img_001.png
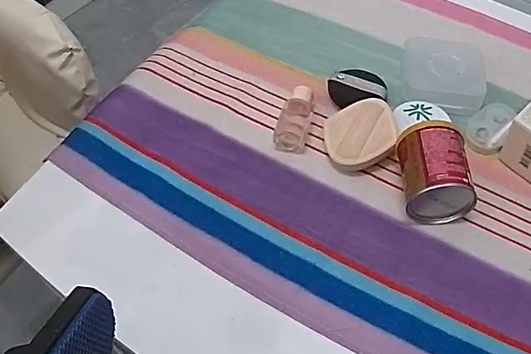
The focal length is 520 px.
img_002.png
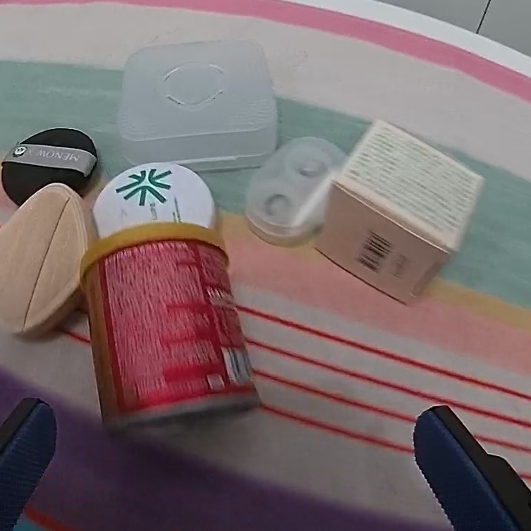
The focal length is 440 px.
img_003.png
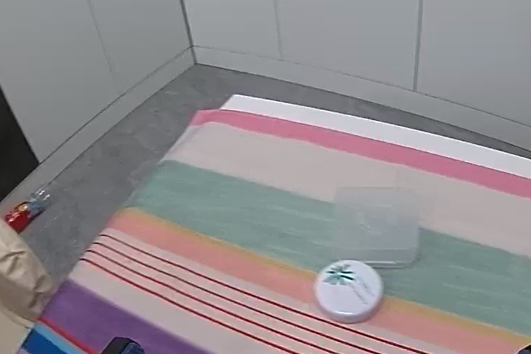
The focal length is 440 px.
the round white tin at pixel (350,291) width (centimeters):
6.0
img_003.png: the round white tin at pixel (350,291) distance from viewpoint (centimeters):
36.4
